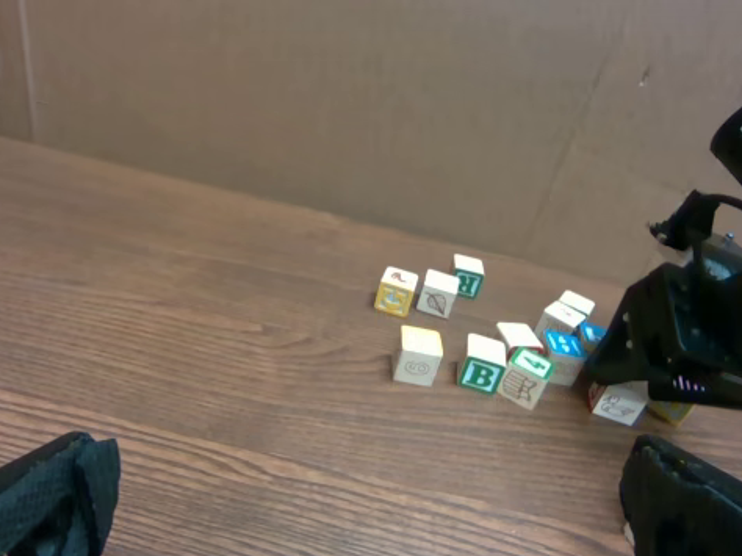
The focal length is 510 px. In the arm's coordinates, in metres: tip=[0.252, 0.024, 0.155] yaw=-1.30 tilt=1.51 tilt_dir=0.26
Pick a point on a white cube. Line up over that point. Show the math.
White cube: at (437, 296)
Spot straight below the gripper: below the picture
Gap right in the picture ≈ 0.110 m
Gap up in the picture ≈ 0.329 m
Picture right, in the arm's axes = (cos(yaw), sin(yaw)) = (cos(-1.30), sin(-1.30)) = (0.267, -0.964)
Picture up, in the arm's axes = (-sin(yaw), cos(yaw)) = (0.964, 0.267)
Move = gap right × picture right + gap up × picture up = 0.110 × (0.267, -0.964) + 0.329 × (0.964, 0.267) = (0.347, -0.018) m
Target = tip + move = (0.252, 0.024) + (0.347, -0.018) = (0.599, 0.006) m
Distance to move = √(0.347² + (-0.018)²) = 0.347 m
Lined up already (within 0.02 m)? 0.347 ≥ 0.02, so no
